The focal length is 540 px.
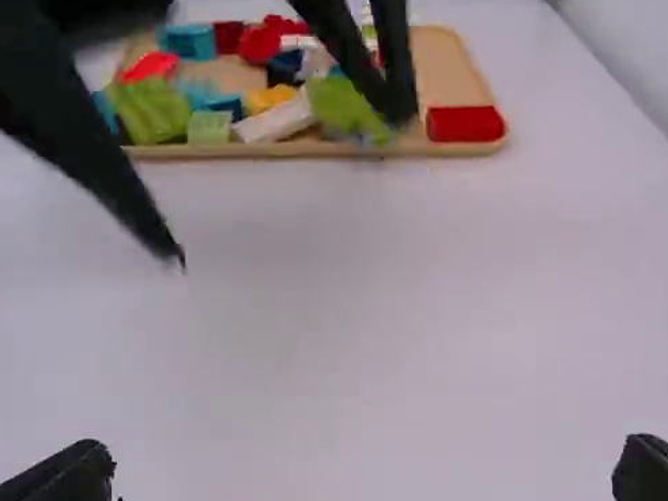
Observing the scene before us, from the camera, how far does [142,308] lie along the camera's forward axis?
0.350m

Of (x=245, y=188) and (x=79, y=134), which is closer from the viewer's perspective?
(x=79, y=134)

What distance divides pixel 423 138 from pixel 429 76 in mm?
130

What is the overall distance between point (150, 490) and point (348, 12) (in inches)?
9.42

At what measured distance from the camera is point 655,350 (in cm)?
32.5

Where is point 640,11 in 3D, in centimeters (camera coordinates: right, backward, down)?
(34.6, -59.0, -27.0)

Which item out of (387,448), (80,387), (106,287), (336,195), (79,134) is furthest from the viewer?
(336,195)

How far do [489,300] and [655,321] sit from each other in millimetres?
111

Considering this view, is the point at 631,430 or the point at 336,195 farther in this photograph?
the point at 336,195

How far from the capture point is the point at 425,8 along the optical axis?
0.741m

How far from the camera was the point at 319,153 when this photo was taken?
470mm

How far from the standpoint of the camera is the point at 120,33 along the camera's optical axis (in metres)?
0.180

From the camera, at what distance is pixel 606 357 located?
32.2 cm

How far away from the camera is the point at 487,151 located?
0.477m

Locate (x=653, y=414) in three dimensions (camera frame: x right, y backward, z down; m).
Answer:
(0.184, -0.293, 0.095)

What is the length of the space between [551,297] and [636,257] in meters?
0.087

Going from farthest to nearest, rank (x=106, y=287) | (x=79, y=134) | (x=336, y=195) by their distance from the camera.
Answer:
1. (x=336, y=195)
2. (x=106, y=287)
3. (x=79, y=134)

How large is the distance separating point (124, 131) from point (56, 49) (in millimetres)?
357

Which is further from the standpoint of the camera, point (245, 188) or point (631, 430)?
point (245, 188)

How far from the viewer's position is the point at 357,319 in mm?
344

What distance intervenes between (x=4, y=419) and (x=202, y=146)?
9.95 inches

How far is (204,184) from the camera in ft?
1.463

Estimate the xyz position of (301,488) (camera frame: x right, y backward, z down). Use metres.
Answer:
(-0.016, -0.264, 0.119)
